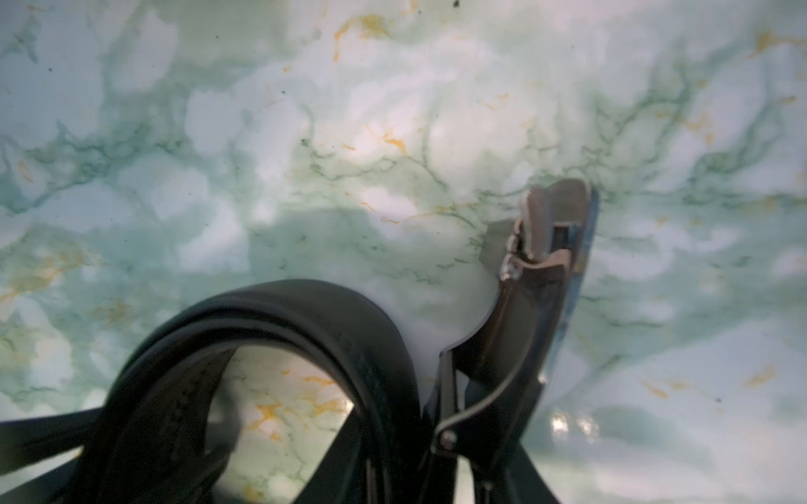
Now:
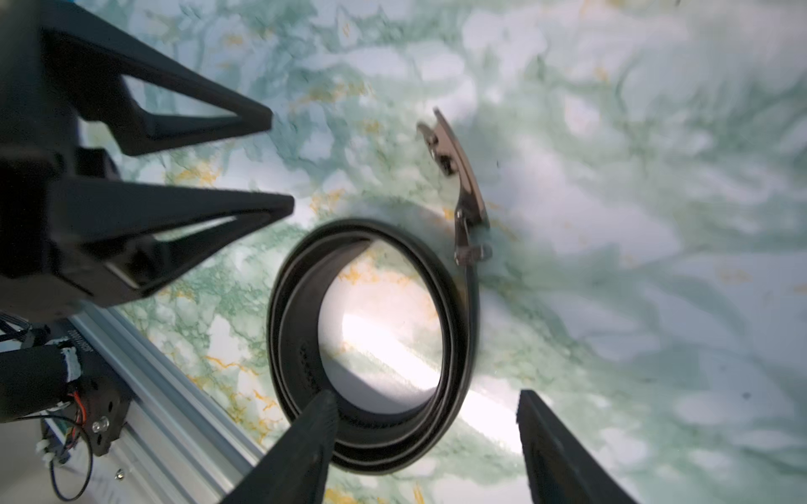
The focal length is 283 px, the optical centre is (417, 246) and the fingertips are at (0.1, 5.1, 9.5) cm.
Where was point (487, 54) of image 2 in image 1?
[233, 155]
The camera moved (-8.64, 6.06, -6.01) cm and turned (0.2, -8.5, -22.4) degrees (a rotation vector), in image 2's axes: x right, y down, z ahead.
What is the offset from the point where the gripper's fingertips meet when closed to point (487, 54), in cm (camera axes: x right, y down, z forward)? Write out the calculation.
Same point in image 1: (233, 155)
Lens distortion: small
With the camera's turn undone = (233, 155) rotated by (-0.2, 8.5, 22.4) degrees = (331, 111)
Disparity in x = 331 − 487 = -156 px
Pixels from centre = 331 − 417 = -86 px
Depth = (focal length × move right − pixels from centre × move ahead) ÷ disparity = (283 × (-8.64) − (-86) × (-6.01)) ÷ (-156) = (-2445.12 − 516.86) ÷ (-156) = -2961.98 ÷ (-156) = 19.0 cm
Right of the camera ≈ 4.7 cm
Down from the camera ≈ -12.1 cm
From the fingertips = (right, down, depth) − fingertips = (4.7, -12.1, 19.0) − (0.1, 5.1, 9.5) = (4.6, -17.2, 9.5) cm
Between the fingers? no
